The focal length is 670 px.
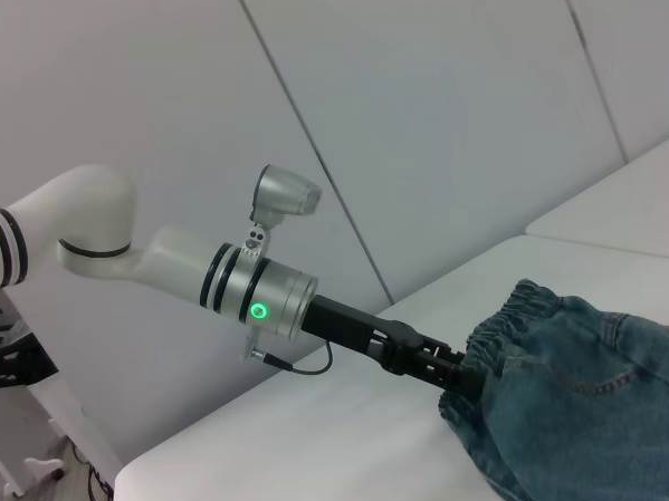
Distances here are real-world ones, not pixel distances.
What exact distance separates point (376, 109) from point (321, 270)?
20.8 cm

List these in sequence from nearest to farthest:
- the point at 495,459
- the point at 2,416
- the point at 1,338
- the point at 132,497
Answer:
the point at 495,459 → the point at 132,497 → the point at 1,338 → the point at 2,416

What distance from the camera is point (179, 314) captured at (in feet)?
2.654

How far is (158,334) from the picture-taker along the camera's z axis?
80.8 centimetres

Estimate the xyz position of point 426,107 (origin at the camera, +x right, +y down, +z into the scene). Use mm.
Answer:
(113, -176, 835)

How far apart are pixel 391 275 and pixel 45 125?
436mm

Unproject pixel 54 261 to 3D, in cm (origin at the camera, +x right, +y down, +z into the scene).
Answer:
(-30.8, 1.2, 75.7)

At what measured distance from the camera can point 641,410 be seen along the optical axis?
0.449 m

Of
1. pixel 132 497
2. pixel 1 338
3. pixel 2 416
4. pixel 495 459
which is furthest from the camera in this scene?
pixel 2 416

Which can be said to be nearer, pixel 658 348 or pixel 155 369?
pixel 658 348

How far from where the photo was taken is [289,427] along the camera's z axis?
2.268ft

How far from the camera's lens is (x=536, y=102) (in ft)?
2.859

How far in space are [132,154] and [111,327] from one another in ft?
0.660

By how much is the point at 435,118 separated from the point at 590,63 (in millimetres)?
223

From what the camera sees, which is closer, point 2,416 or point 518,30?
point 518,30

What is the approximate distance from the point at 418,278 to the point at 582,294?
0.263 meters

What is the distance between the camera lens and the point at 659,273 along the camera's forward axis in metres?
0.622

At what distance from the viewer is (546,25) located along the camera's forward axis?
0.848 metres

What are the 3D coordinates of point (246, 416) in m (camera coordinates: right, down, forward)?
(-0.100, 0.189, 0.771)

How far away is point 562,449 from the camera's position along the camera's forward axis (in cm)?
44.7

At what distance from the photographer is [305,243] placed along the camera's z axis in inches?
32.69

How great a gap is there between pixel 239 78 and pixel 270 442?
399mm

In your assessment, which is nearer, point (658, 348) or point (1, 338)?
point (658, 348)
